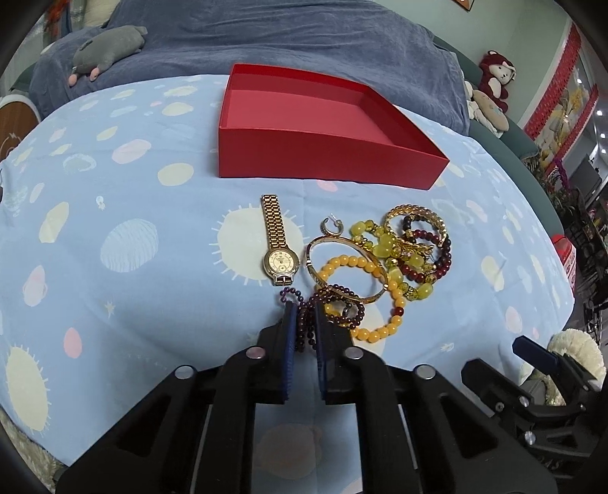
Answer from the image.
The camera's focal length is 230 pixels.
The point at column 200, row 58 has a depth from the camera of 599 millimetres.
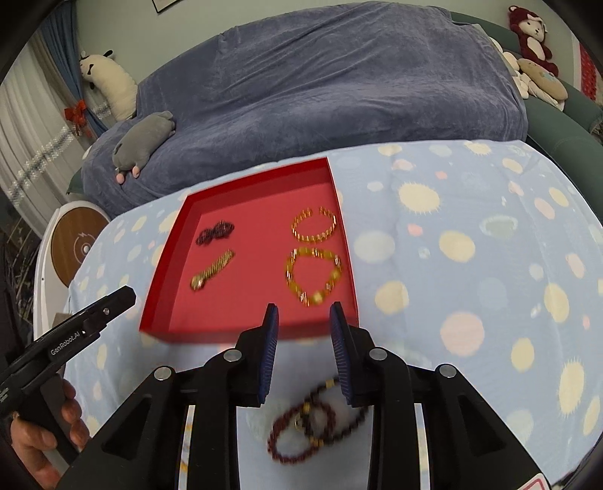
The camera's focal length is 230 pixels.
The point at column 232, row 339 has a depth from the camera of 212 millimetres.
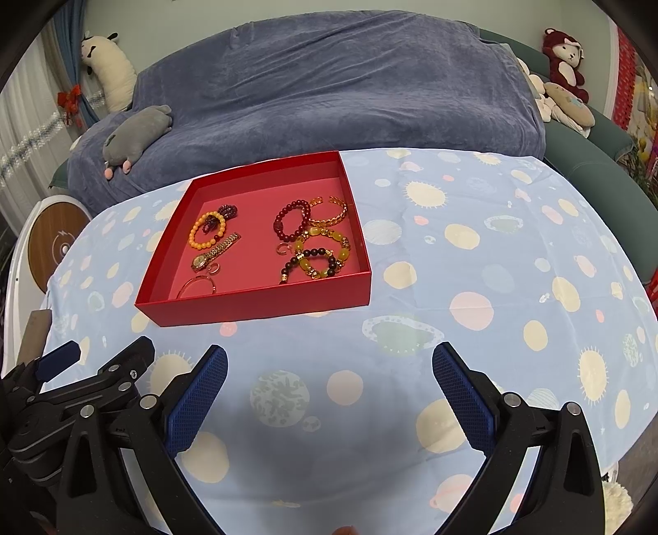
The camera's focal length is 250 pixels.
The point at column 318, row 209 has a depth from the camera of 338 millimetres.
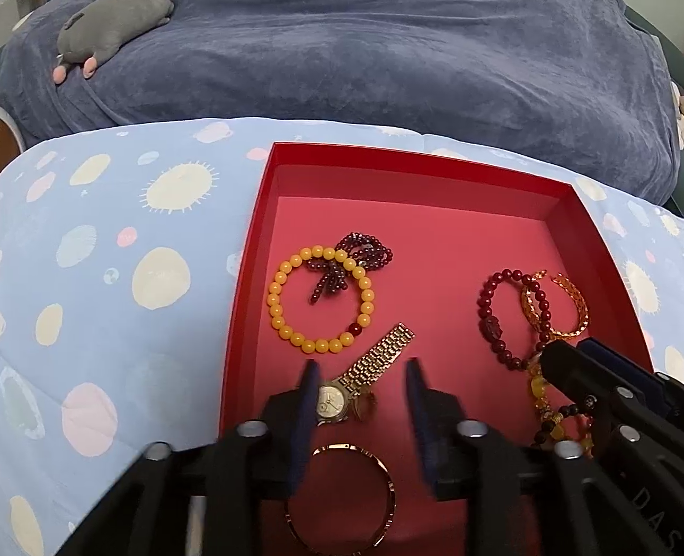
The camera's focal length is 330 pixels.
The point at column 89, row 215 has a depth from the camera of 222 millimetres.
